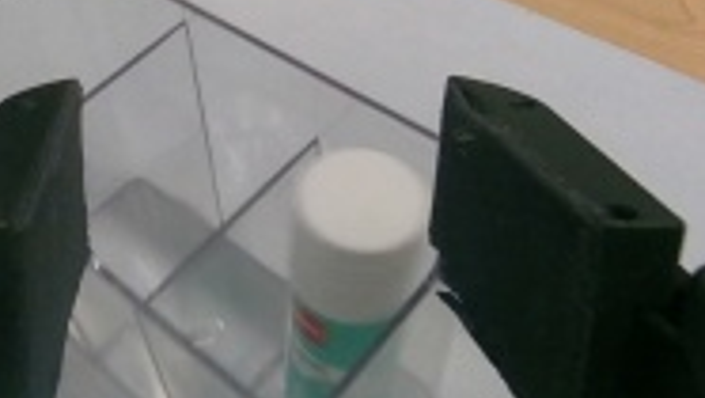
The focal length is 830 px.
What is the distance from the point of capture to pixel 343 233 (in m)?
0.150

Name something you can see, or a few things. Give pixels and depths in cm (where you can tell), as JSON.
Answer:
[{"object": "clear box", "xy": [32, 32]}, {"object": "white-capped bottle", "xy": [354, 278], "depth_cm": 15.4}]

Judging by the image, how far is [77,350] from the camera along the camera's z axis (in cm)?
24.7

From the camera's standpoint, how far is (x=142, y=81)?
8.02 inches

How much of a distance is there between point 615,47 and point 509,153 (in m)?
0.263

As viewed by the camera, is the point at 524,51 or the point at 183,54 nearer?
the point at 183,54

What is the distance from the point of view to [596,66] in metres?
0.330

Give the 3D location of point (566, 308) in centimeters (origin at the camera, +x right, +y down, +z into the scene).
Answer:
(1.9, 1.0, 8.2)

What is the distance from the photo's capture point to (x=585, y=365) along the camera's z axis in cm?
8.1

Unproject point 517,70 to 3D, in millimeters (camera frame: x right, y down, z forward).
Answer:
(61, -50, 328)

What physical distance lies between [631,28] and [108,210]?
222 millimetres

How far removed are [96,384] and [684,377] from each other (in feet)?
0.649

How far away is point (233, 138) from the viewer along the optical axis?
21.7cm

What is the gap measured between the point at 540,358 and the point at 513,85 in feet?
0.810

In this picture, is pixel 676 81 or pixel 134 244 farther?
pixel 676 81

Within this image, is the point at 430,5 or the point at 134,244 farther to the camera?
the point at 430,5

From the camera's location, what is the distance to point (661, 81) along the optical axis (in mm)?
327

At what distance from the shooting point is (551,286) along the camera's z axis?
8.4 cm
